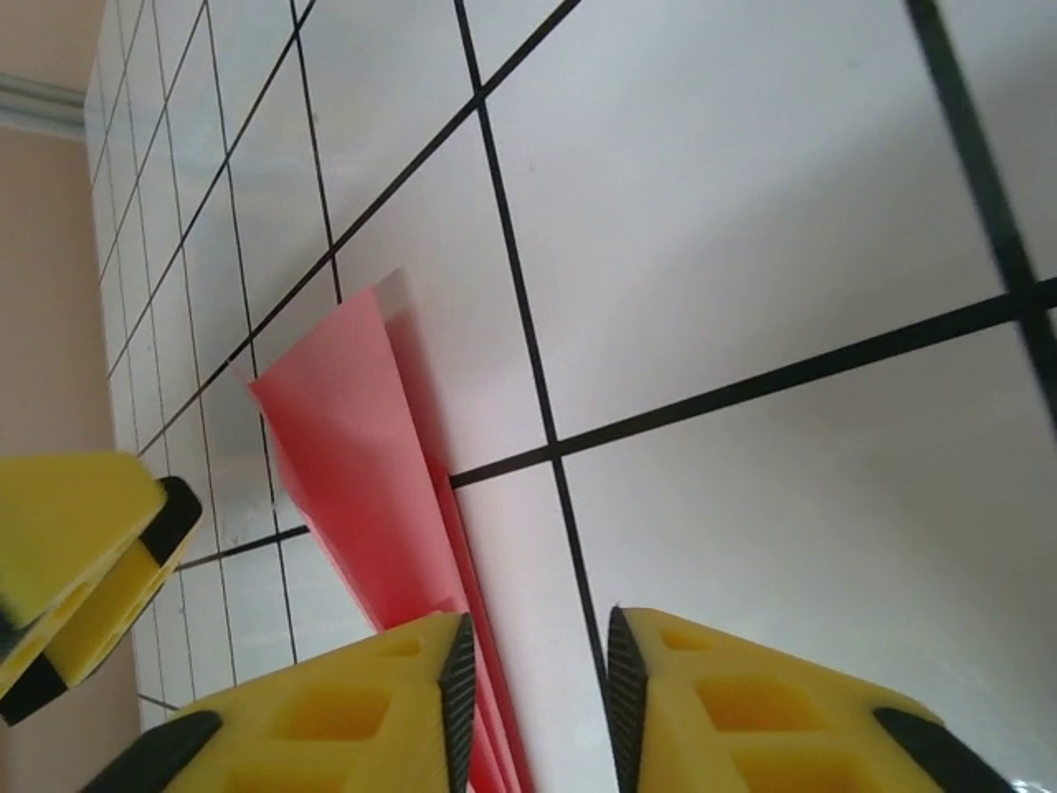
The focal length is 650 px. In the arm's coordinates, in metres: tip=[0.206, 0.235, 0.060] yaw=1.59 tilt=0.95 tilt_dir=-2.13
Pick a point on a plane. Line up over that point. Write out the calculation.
Plane: at (355, 478)
Spot straight below the gripper: (742, 577)
Gap right in the image: about -0.144 m
Gap up in the image: about 0.009 m
Image right, in the arm's axes = (cos(yaw), sin(yaw)) = (cos(1.59), sin(1.59)) = (-0.019, 1.000)
Image up, in the arm's axes = (-sin(yaw), cos(yaw)) = (-1.000, -0.019)
Move = gap right * image right + gap up * image up = -0.144 * (-0.019, 1.000) + 0.009 * (-1.000, -0.019) = (-0.006, -0.144) m
Goal = tip + move = (0.206, 0.235) + (-0.006, -0.144) = (0.200, 0.091) m
Length of the move = sqrt((-0.006)^2 + (-0.144)^2) = 0.144 m
Lined up before the move (within 0.02 m)? 0.144 >= 0.02, so no
